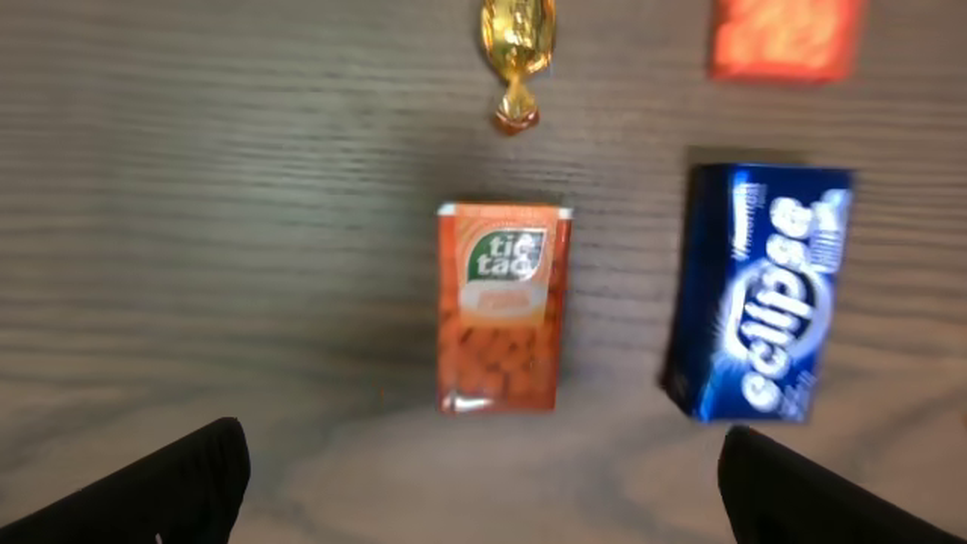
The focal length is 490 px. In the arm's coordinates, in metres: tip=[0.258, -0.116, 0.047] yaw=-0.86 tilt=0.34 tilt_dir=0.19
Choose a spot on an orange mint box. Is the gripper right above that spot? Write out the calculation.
Orange mint box: at (503, 309)
Going straight down, the gripper lands at: (458, 376)
Gap right in the image: about 0.012 m
Gap up in the image: about 0.020 m
Image right, in the arm's axes = (cos(yaw), sin(yaw)) = (cos(-0.86), sin(-0.86)) = (0.652, -0.758)
Image up, in the arm's axes = (-sin(yaw), cos(yaw)) = (0.758, 0.652)
Move = gap right * image right + gap up * image up = 0.012 * (0.652, -0.758) + 0.020 * (0.758, 0.652) = (0.023, 0.004) m
Target = tip + move = (0.258, -0.116) + (0.023, 0.004) = (0.281, -0.112) m
Distance to move = sqrt(0.023^2 + 0.004^2) = 0.023 m
Lined up (within 0.02 m)? 0.023 >= 0.02, so no
